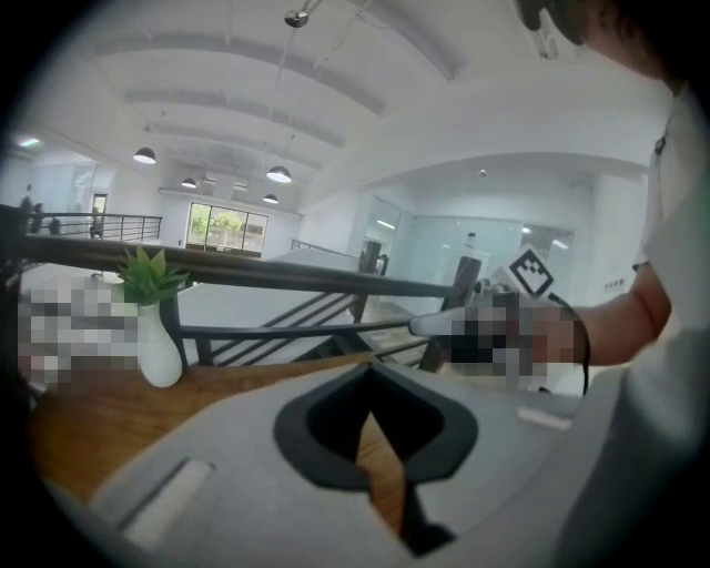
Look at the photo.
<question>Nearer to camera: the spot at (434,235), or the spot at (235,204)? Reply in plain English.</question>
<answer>That's the spot at (434,235).</answer>
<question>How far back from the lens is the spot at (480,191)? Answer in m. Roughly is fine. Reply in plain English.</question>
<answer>Somewhere near 2.6 meters.</answer>
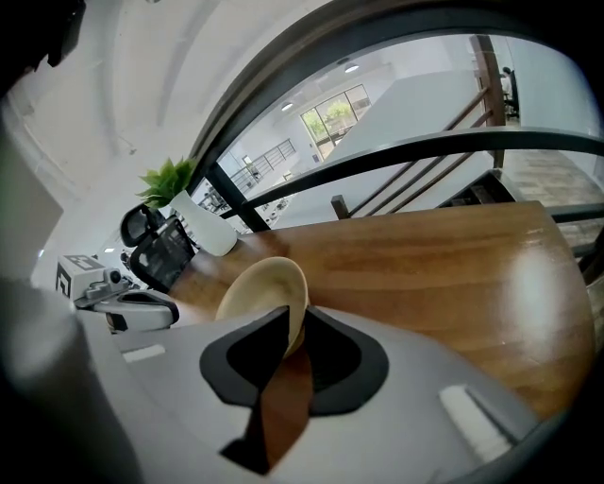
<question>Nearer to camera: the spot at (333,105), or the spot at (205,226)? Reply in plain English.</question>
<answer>That's the spot at (205,226).</answer>
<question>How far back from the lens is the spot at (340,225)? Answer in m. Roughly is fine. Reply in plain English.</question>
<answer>Somewhere near 0.2 meters.</answer>
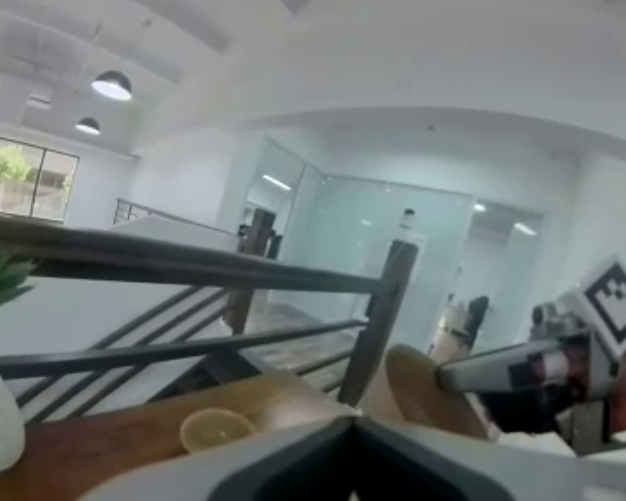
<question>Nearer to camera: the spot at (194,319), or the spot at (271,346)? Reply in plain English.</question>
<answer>That's the spot at (194,319).</answer>
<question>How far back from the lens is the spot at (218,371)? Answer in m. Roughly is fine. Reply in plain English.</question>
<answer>Somewhere near 2.0 meters.</answer>
